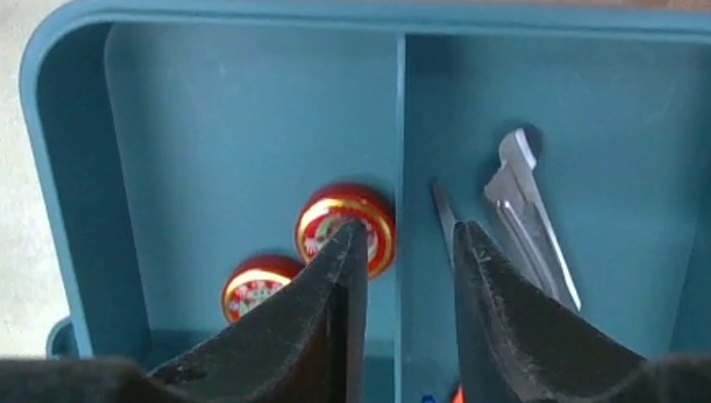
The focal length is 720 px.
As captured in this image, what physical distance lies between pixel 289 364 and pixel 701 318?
0.126 metres

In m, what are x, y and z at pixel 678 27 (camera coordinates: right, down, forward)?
(0.060, -0.032, 0.126)

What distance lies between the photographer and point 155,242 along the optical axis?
19.3 centimetres

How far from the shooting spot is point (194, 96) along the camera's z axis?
6.83 inches

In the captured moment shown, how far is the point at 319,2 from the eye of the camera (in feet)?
0.449

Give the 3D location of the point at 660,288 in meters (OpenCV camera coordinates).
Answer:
(0.078, 0.022, 0.178)

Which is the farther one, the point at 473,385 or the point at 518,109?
the point at 518,109

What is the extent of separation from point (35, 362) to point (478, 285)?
77mm

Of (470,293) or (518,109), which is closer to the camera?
(470,293)

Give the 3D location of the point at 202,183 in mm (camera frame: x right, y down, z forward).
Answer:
(-38, -5, 185)

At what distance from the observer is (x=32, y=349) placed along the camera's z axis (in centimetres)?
36.7

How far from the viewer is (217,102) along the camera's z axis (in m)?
0.174

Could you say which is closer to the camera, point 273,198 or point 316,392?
point 316,392

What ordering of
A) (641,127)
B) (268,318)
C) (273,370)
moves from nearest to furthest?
(273,370) < (268,318) < (641,127)

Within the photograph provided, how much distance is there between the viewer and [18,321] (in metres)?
0.362

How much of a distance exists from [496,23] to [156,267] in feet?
0.376

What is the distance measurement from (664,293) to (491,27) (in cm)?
9.1

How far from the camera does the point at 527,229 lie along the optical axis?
0.173 m

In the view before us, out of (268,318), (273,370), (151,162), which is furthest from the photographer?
(151,162)

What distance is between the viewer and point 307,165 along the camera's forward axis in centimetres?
18.0

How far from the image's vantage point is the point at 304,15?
0.449 feet

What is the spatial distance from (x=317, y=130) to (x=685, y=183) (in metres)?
0.090

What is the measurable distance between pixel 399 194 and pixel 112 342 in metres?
0.084
